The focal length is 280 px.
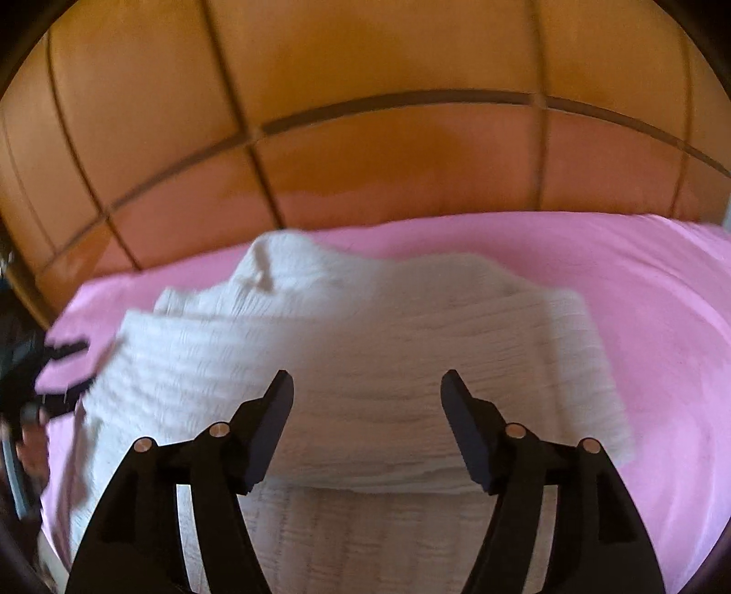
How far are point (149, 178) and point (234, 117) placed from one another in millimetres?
200

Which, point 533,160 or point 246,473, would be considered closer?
point 246,473

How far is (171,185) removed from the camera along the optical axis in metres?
0.353

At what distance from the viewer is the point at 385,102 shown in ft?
0.926

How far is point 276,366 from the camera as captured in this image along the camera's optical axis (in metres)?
0.225

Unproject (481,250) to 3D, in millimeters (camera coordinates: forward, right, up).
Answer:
(276, 126, 59)

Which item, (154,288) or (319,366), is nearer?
(319,366)

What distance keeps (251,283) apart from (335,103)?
9.64 inches

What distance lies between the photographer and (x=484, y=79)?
244 mm

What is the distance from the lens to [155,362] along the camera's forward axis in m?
0.262

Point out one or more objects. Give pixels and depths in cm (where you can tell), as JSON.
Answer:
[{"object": "pink bedspread", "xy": [616, 283]}, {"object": "white knitted sweater", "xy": [365, 347], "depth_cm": 21.6}, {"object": "wooden panelled headboard", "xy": [365, 137], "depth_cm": 31.9}]

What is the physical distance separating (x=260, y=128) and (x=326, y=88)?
10.5cm

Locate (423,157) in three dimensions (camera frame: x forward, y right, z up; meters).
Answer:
(0.336, 0.081, 0.200)

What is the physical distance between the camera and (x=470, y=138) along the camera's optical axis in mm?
312

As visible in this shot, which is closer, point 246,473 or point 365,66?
point 246,473

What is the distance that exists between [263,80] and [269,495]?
1.438 feet

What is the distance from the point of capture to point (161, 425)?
0.704 feet

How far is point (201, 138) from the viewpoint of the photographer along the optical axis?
0.997 ft
